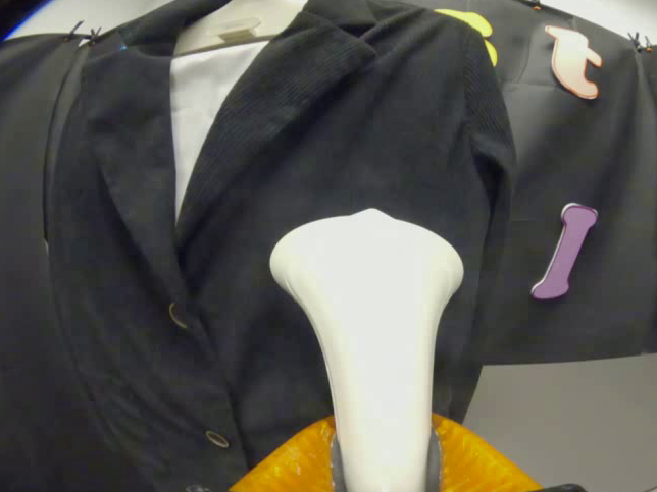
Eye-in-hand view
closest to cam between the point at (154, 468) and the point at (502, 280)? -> point at (154, 468)
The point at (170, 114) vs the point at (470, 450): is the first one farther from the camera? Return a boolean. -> True
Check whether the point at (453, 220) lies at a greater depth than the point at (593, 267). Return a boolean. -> False
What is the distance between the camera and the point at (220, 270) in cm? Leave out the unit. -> 20.5
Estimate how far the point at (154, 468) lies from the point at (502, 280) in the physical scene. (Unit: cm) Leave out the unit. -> 85.1
